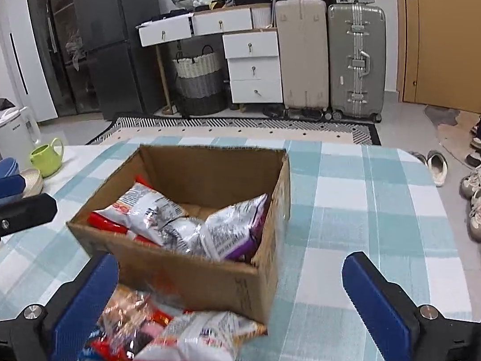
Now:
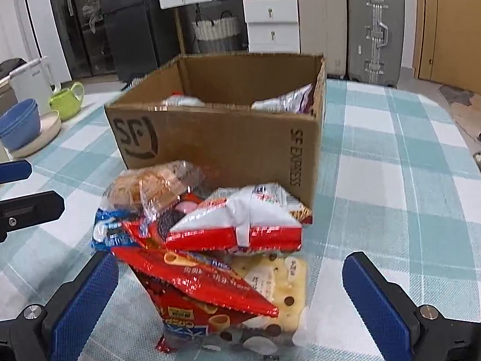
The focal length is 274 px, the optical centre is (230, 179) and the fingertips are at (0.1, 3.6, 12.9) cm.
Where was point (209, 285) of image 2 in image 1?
out of view
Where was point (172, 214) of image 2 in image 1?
[137, 337]
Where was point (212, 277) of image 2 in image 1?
out of view
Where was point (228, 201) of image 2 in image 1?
[178, 343]
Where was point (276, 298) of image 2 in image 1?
out of view
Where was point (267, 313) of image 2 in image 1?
out of view
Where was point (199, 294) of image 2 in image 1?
out of view
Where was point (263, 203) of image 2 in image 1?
[208, 348]
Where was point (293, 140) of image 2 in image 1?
[238, 284]
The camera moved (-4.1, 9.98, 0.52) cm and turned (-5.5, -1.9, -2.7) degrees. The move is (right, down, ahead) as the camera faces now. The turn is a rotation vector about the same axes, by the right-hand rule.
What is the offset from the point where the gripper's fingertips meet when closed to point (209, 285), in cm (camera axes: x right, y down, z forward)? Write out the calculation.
Match in image 1: out of view, so can't triangulate
Estimated depth ≈ 14.6 cm
Right of the camera ≈ -1.2 cm
Down from the camera ≈ 6.0 cm
From the fingertips = (right, down, depth) − fingertips = (-1.2, 6.0, 14.6) − (0.1, 3.6, 12.9) = (-1.3, 2.4, 1.7) cm
Is that point where the fingertips would close? no
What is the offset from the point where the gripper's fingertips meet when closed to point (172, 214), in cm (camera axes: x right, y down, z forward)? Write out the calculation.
Match in image 1: (137, 337)
Lens distortion: too large to triangulate
Estimated depth ≈ 22.1 cm
Right of the camera = (x − centre x) × depth ÷ focal length = (172 − 230) × 22.1 ÷ 274 = -4.7 cm
Down from the camera = (y − centre y) × depth ÷ focal length = (214 − 179) × 22.1 ÷ 274 = 2.8 cm
From the fingertips = (right, down, depth) − fingertips = (-4.7, 2.8, 22.1) − (0.1, 3.6, 12.9) = (-4.8, -0.8, 9.2) cm
Is that point where the fingertips would close? no
